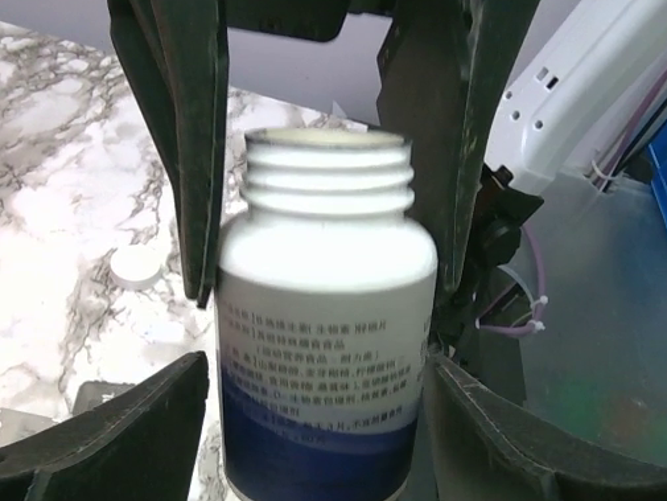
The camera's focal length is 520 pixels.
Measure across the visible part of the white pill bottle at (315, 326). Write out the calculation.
Real span: about 4.4 cm
Edges: (217, 317), (426, 337)
Span in the image = sqrt((426 - 217)^2 + (337 - 317)^2) = 210 px
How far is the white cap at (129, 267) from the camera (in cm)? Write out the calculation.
Real span: about 3.9 cm
Edges: (110, 267), (161, 267)
Span in the image = 161 - 110 = 51 px
Depth = focal length * real span / span in the image = 520 * 3.9 / 51 = 39.8 cm
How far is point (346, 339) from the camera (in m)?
0.096
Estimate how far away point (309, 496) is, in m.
0.112
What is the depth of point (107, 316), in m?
0.392
